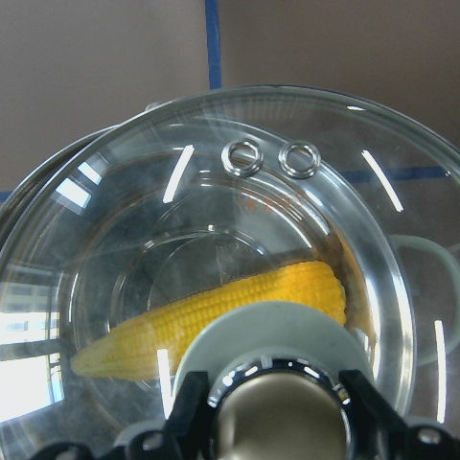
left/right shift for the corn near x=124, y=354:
7.2cm left
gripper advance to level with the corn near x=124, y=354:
6.7cm
